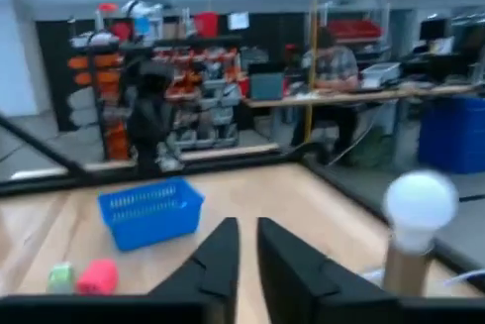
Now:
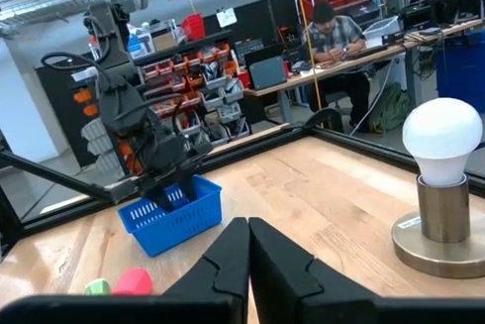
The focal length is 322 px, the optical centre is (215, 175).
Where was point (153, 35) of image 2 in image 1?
[164, 20]
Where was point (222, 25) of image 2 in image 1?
[233, 27]
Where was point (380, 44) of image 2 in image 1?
[376, 86]
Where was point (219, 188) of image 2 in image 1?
[202, 198]
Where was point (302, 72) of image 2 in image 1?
[299, 94]
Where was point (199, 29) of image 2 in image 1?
[211, 27]
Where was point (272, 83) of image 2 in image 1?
[268, 97]
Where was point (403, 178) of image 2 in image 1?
[372, 226]
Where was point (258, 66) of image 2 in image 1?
[260, 79]
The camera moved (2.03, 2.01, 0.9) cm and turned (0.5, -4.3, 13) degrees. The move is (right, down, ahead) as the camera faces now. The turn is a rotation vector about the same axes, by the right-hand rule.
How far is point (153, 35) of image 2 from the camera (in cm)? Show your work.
In image 1: (164, 20)
Lens distortion: small
Without the rotation = (164, 20) rotated by (-0.5, 4.3, -13) degrees = (156, 38)
Shift in x = 156 − 153 = 3 px, too small to triangulate
Depth ≈ 216.2 cm
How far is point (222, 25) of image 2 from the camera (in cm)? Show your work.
In image 1: (233, 27)
Lens distortion: small
Without the rotation = (233, 27) rotated by (-0.5, 4.3, -13) degrees = (224, 27)
Shift in x = 224 − 222 = 2 px, too small to triangulate
Depth ≈ 372.8 cm
